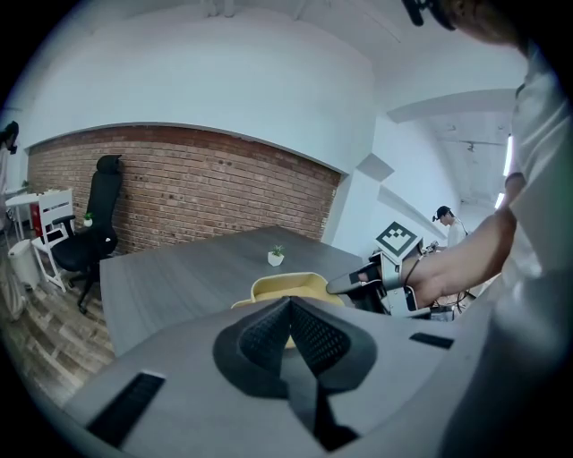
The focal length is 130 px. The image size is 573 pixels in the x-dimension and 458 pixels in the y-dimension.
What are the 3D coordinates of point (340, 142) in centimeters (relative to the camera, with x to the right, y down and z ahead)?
(50.0, -81.1, 106.5)

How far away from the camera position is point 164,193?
902 mm

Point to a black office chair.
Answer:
(89, 236)

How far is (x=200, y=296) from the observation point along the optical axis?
0.987 ft

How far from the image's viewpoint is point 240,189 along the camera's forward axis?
3.588ft

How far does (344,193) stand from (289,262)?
0.969 metres

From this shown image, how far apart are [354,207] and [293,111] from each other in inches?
40.36

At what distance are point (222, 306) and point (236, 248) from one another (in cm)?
35.5

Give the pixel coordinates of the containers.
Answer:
(291, 287)

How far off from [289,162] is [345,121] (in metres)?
0.682

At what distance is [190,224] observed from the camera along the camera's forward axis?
1.052 m

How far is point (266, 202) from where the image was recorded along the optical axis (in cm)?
119.3

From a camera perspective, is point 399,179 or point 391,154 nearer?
point 391,154

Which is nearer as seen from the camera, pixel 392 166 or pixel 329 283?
pixel 329 283

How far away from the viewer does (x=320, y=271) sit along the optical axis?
61.4 centimetres

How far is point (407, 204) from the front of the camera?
154.1cm

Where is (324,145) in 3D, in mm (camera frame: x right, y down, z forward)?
(332, -742, 1037)

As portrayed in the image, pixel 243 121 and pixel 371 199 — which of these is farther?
pixel 371 199

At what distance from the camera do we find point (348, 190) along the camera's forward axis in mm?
1177
